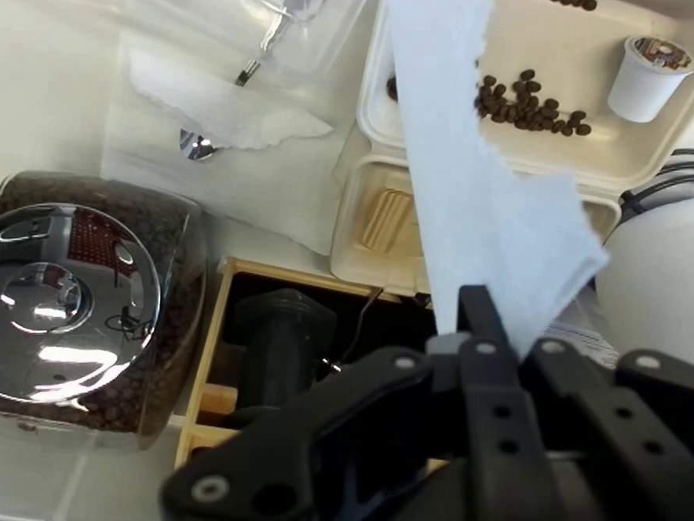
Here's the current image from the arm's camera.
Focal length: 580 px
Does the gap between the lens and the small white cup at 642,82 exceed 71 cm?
Nope.
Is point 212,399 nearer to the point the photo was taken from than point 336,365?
Yep.
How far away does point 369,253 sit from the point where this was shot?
Approx. 53.8 cm.
